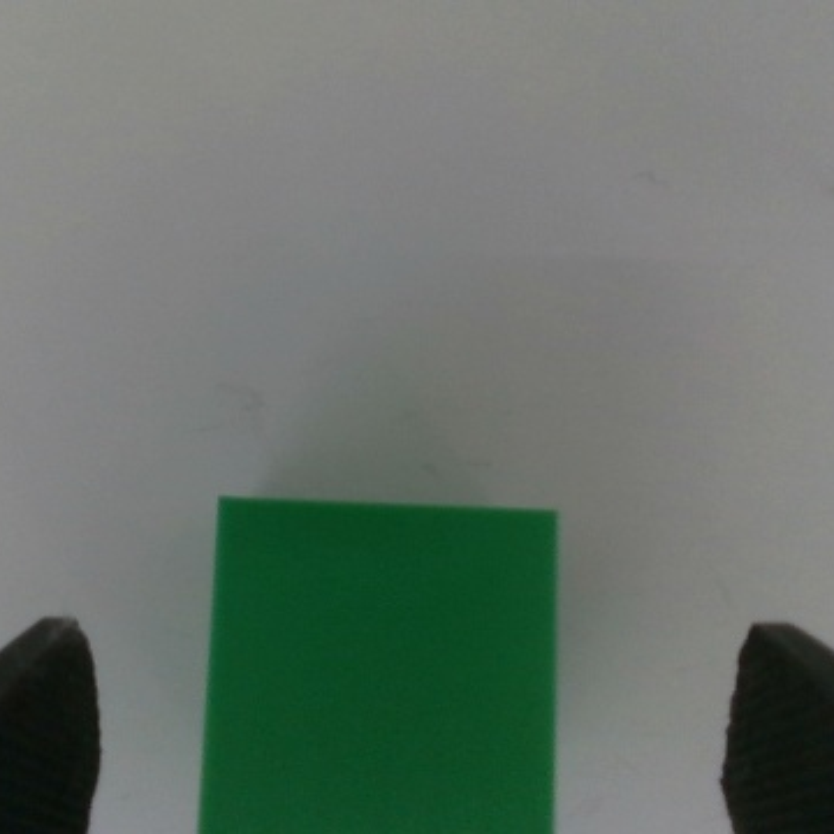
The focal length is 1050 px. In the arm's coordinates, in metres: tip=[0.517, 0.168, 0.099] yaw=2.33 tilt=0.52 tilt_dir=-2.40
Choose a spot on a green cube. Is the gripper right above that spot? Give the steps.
Green cube: at (383, 638)
Spot straight below the gripper: (406, 677)
Offset right in the image ≈ -0.003 m
Offset up in the image ≈ 0.006 m
Image right, in the arm's axes = (cos(yaw), sin(yaw)) = (cos(2.33), sin(2.33)) = (-0.688, 0.725)
Image up, in the arm's axes = (-sin(yaw), cos(yaw)) = (-0.725, -0.688)
Move = offset right × image right + offset up × image up = -0.003 × (-0.688, 0.725) + 0.006 × (-0.725, -0.688) = (-0.002, -0.006) m
Goal = tip + move = (0.517, 0.168) + (-0.002, -0.006) = (0.515, 0.162) m
Length of the move = √((-0.002)² + (-0.006)²) = 0.006 m
Lined up (within 0.02 m)? 0.006 < 0.02, so yes
